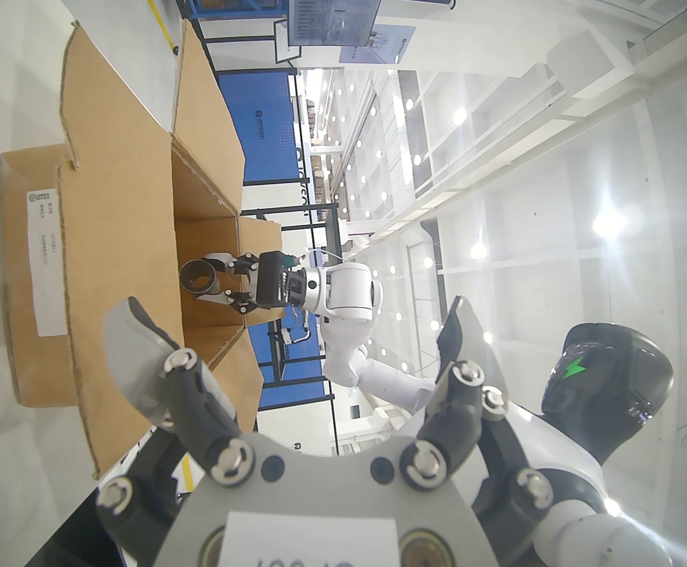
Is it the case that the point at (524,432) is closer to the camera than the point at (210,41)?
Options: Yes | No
Yes
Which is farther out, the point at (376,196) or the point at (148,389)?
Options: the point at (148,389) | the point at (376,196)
the point at (376,196)
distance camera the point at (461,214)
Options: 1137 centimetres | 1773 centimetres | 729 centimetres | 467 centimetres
467 centimetres
